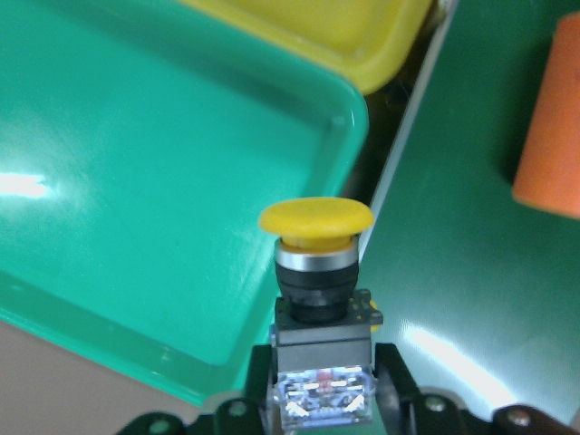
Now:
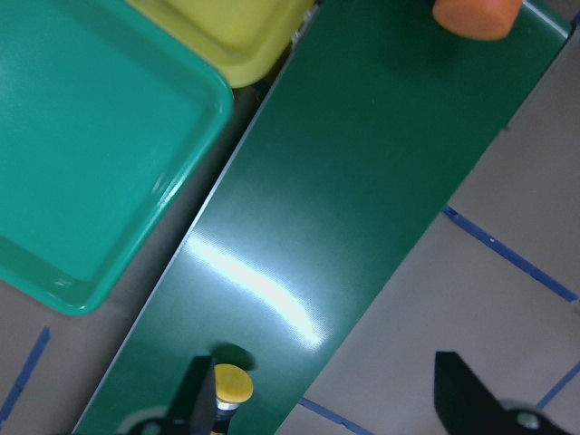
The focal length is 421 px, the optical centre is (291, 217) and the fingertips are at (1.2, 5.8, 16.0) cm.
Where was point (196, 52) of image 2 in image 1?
[313, 59]
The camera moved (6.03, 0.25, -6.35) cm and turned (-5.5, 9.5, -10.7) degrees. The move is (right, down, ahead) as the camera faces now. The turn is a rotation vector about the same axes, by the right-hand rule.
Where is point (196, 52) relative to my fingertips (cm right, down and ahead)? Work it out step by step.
Match in image 1: (313, 59)
Lens distortion: small
With the camera's turn undone = (313, 59) rotated by (5.5, -9.5, 10.7) degrees = (277, 12)
Shift in x = 277 − 196 = 81 px
Pixels from centre = 277 − 291 = -14 px
Depth = (focal length × move right − pixels from centre × move ahead) ÷ shift = (421 × 6.03 − (-14) × (-6.35)) ÷ 81 = (2538.63 − 88.9) ÷ 81 = 2449.73 ÷ 81 = 30.2 cm
Right of the camera = (x − centre x) × depth ÷ focal length = (196 − 291) × 30.2 ÷ 421 = -6.8 cm
Down from the camera = (y − centre y) × depth ÷ focal length = (52 − 217) × 30.2 ÷ 421 = -11.8 cm
Offset = (right, down, depth) − fingertips = (-6.8, -11.8, 30.2) − (1.2, 5.8, 16.0) = (-8.0, -17.6, 14.2) cm
If I closed now, would that point be between the fingertips? no
